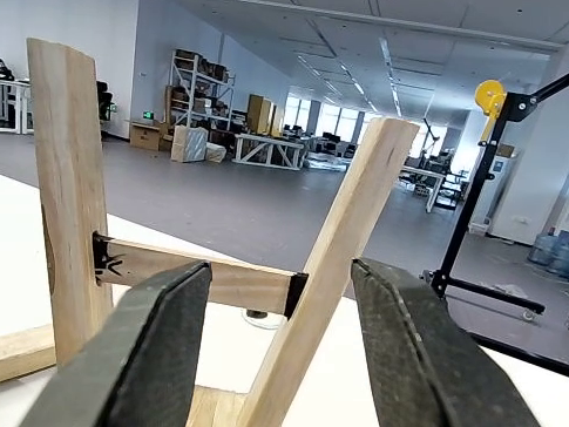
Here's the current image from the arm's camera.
Operator: How far is the point at column 135, row 409 from where the picture was taken?
Robot: 5.6cm
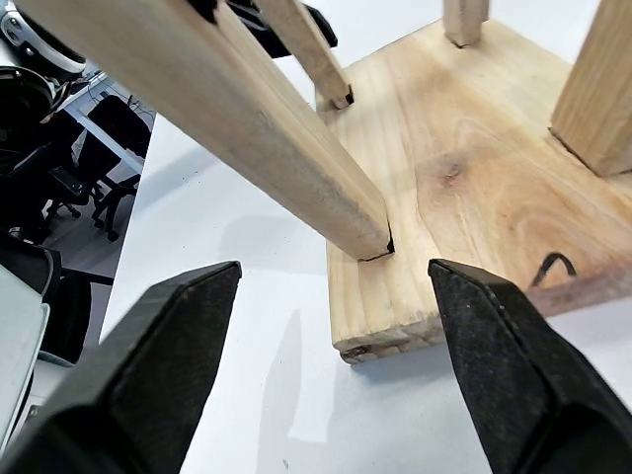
Operator: How far is the point at column 311, row 395 from where the picture was taken?
Robot: 13.0cm
